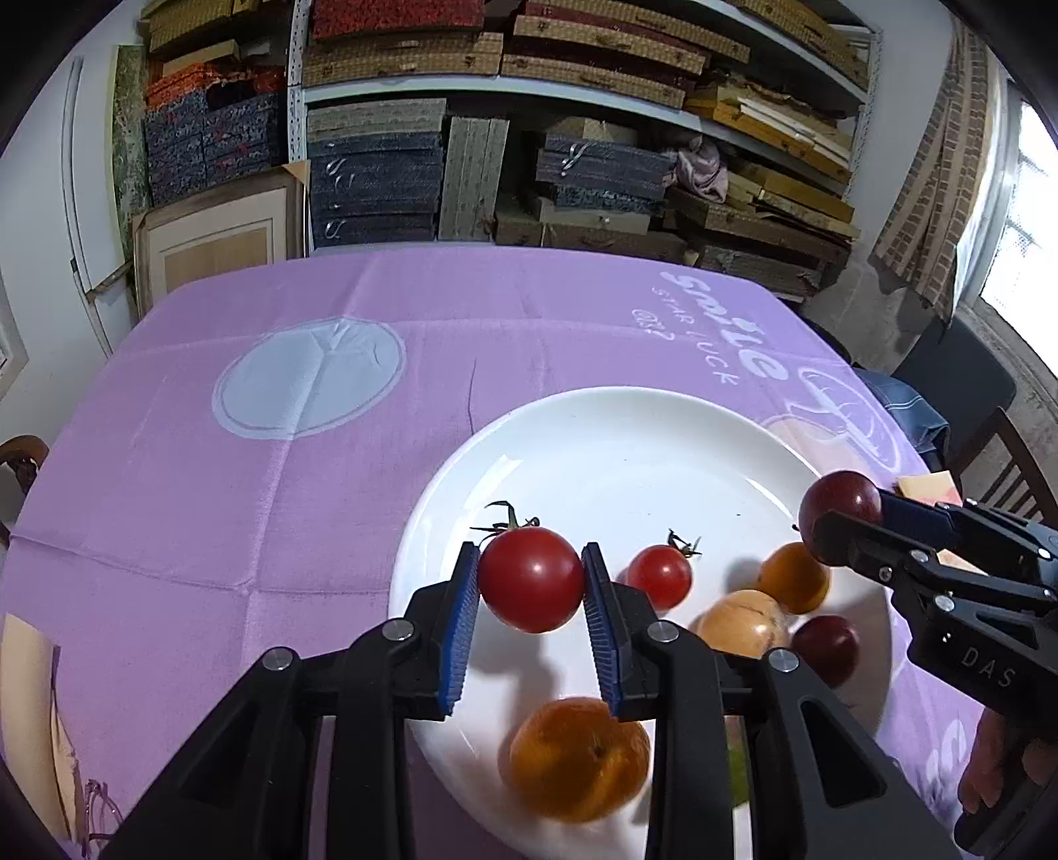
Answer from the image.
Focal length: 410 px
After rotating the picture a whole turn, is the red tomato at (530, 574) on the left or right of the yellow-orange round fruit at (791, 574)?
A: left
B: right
A
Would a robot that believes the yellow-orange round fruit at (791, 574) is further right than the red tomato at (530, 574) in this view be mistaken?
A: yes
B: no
B
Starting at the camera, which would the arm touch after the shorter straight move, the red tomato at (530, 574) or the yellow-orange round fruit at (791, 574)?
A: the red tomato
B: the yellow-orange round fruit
A
